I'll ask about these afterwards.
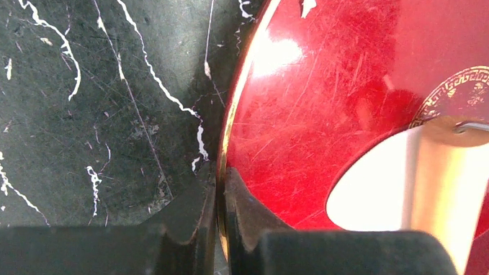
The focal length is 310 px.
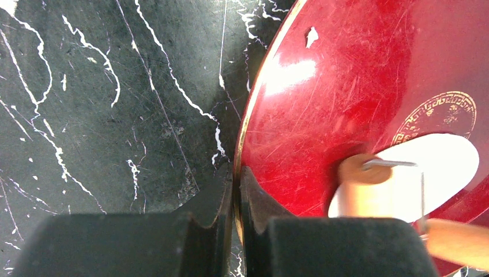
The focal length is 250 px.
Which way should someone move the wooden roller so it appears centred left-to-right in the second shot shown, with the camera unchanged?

Left

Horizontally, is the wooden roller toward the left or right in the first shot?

Right

